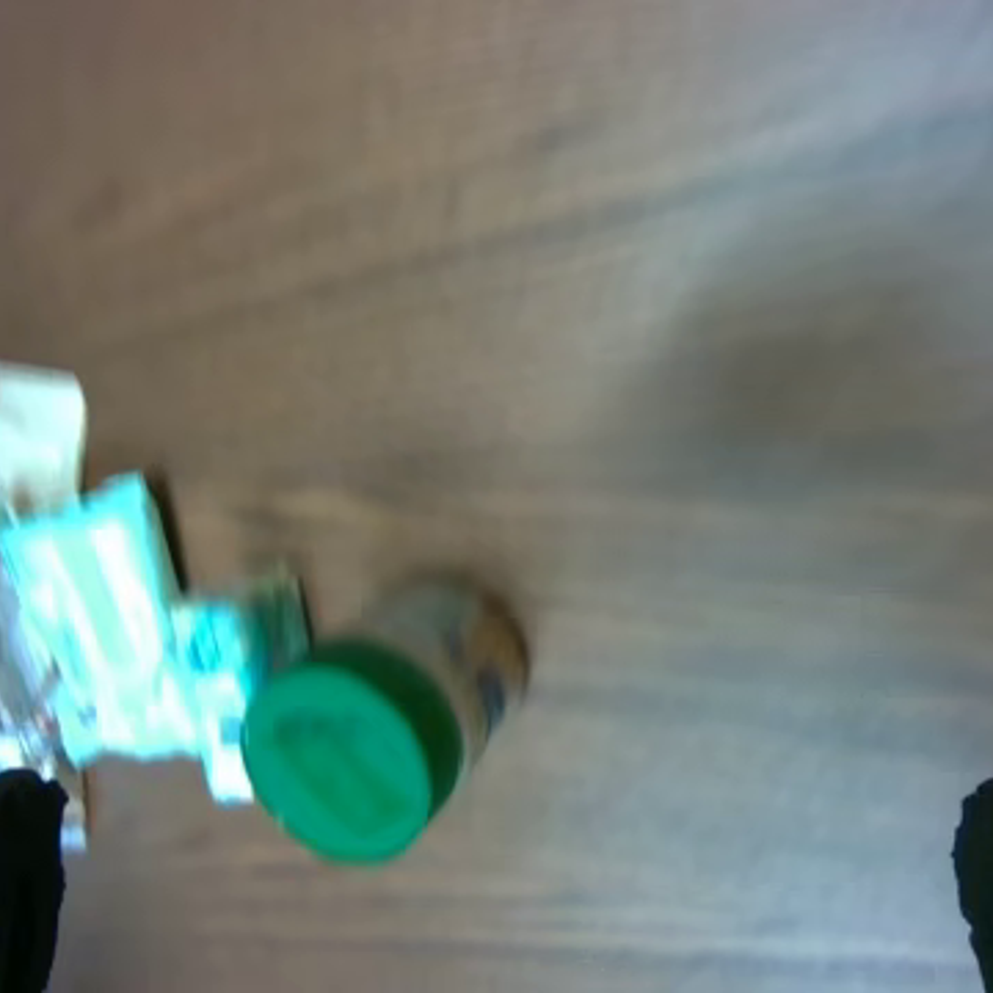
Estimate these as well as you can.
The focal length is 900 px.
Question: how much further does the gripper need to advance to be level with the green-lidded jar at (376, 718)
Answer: I'd say 5 in.

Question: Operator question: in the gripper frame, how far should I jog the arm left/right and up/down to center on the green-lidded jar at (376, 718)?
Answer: It's 2 in to the left and 4 in down in the gripper's frame.

